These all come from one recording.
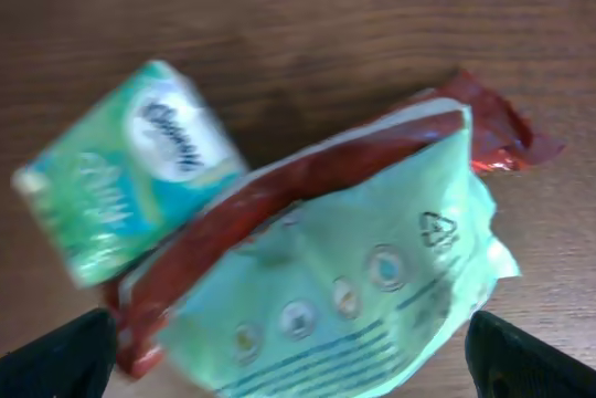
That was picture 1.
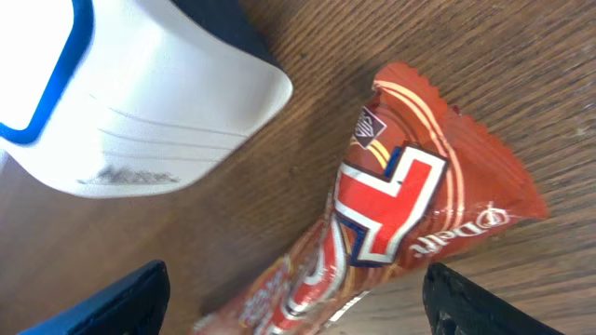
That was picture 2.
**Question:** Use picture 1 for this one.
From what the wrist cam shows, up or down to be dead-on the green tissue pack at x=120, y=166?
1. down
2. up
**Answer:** 2. up

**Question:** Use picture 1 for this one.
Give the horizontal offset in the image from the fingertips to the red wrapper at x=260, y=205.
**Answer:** left 1.0 centimetres

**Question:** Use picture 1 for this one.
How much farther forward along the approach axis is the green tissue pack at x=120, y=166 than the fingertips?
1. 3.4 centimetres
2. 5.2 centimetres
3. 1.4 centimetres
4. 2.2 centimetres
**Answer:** 2. 5.2 centimetres

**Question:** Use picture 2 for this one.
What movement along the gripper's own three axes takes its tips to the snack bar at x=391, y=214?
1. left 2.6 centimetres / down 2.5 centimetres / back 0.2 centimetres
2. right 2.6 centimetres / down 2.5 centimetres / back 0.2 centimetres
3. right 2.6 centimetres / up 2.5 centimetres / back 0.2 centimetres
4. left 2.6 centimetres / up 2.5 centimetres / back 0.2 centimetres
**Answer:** 3. right 2.6 centimetres / up 2.5 centimetres / back 0.2 centimetres

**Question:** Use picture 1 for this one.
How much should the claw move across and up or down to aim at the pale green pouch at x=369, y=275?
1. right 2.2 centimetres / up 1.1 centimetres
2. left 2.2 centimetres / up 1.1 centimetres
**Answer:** 1. right 2.2 centimetres / up 1.1 centimetres

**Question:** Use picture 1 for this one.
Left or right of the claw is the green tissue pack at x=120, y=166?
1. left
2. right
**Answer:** 1. left

